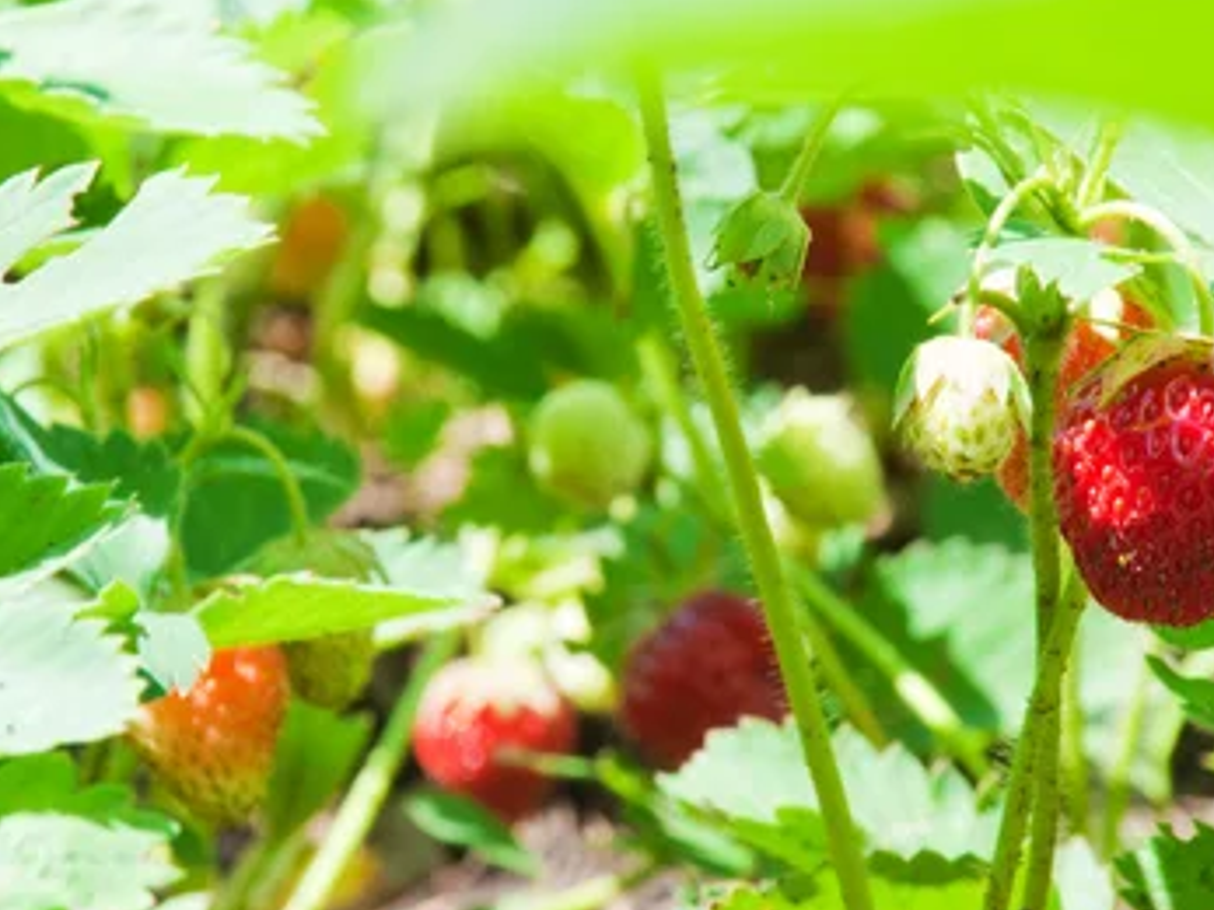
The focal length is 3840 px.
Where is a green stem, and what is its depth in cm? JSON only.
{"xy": [774, 589], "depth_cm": 42.3}
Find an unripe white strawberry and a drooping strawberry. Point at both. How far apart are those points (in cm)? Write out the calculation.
Unripe white strawberry: at (963, 407), depth ≈ 40.7 cm
Drooping strawberry: at (1180, 477), depth ≈ 40.1 cm
Difference in the image plane ≈ 2.3 cm
Depth difference = 40.7 - 40.1 = 0.6 cm
Distance = √(difference in the image plane² + depth difference²) = √(2.3² + 0.6²) = 2.4 cm
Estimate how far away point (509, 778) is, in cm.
62.4
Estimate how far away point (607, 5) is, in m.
0.250
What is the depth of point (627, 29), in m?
0.251
